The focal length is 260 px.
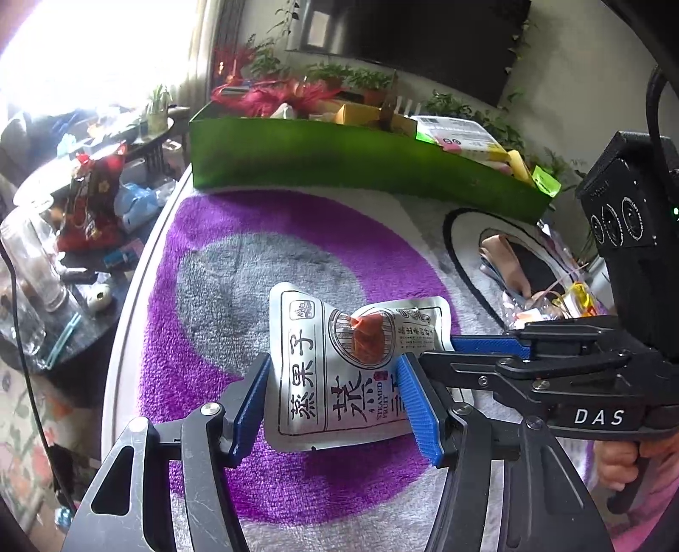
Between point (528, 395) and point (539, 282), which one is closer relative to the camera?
point (528, 395)

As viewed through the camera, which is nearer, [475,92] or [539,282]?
[539,282]

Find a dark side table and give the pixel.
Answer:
(83, 337)

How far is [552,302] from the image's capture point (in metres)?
0.210

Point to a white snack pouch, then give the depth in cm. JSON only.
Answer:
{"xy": [344, 365], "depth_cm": 11.2}

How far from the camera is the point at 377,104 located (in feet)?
4.448

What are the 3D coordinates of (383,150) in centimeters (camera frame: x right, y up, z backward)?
(4.8, 14.5, -24.2)

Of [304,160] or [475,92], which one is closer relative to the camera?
[304,160]

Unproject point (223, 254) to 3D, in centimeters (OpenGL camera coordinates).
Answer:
(-8.0, 2.5, -16.9)

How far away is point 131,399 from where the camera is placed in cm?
9.9

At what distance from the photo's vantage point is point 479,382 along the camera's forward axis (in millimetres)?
99

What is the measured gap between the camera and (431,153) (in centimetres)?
25.3

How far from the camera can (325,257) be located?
189 mm

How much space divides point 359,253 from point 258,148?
0.451 feet

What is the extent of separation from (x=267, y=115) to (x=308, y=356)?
26.5cm

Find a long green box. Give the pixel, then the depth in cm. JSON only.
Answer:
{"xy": [348, 161], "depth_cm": 24.5}

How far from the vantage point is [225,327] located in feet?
0.439

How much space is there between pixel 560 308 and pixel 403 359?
217 millimetres

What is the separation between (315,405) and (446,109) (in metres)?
1.610

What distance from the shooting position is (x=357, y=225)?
8.84 inches
